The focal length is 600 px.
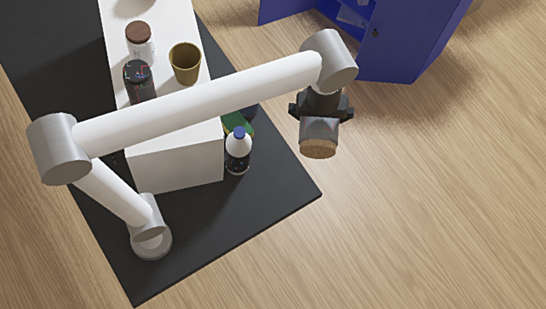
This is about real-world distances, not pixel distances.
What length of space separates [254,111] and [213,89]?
68.3 centimetres

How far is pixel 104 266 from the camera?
2.336 m

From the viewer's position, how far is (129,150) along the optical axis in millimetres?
1330

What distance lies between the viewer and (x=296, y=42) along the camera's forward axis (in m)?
2.823

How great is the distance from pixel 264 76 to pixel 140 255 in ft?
2.237

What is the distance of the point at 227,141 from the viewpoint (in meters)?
1.486

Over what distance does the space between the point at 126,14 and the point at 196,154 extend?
39.5 centimetres

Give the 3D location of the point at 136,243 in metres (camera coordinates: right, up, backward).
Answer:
(-0.335, -0.220, -1.479)

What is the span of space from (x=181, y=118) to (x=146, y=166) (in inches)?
18.59

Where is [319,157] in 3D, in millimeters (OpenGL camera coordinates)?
(100, -5, -1285)

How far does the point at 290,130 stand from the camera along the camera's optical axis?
263.6 centimetres

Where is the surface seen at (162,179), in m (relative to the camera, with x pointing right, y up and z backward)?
(-0.274, -0.061, -1.488)

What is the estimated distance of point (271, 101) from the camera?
268.6 centimetres

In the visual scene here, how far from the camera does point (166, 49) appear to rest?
4.727ft

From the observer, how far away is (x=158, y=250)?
147.6 centimetres

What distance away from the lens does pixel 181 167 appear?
144.9cm

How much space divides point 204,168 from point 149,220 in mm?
246
